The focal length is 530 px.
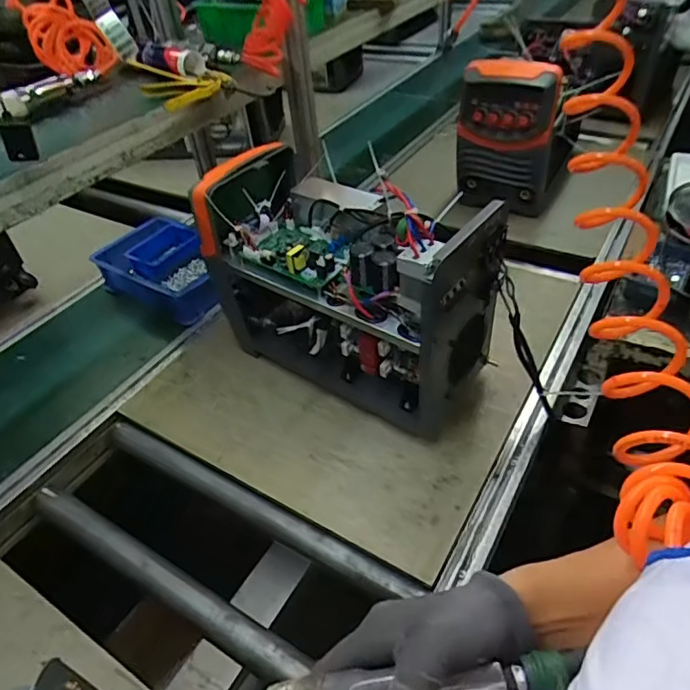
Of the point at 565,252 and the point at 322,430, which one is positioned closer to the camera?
the point at 322,430

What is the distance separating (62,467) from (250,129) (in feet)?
3.686

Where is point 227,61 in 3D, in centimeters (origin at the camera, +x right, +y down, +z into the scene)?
(-21.2, -51.1, 96.0)

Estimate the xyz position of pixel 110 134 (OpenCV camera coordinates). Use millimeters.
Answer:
(-351, -316, 799)

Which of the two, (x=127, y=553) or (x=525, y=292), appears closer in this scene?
(x=127, y=553)

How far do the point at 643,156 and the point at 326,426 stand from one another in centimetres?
143.7

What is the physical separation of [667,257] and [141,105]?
1.006 metres

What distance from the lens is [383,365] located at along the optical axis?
79.9 cm

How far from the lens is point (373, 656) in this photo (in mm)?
337

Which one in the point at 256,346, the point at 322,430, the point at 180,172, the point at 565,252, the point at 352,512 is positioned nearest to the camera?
the point at 352,512

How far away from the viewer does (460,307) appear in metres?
0.768

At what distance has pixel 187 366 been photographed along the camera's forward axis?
999mm

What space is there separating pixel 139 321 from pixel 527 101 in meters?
0.966

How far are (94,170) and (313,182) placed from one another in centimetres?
33.2

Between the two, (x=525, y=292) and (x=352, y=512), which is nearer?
(x=352, y=512)

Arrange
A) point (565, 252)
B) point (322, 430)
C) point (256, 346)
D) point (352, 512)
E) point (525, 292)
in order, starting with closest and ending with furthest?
point (352, 512), point (322, 430), point (256, 346), point (525, 292), point (565, 252)

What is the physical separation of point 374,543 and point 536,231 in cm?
89.2

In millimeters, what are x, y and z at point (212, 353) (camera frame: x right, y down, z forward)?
(-254, 16, 1021)

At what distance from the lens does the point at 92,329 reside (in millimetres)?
1131

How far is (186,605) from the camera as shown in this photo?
0.691 metres

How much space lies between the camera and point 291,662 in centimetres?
62.7

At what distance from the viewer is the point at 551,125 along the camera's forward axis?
133.8cm

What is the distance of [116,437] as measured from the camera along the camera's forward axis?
0.917 meters
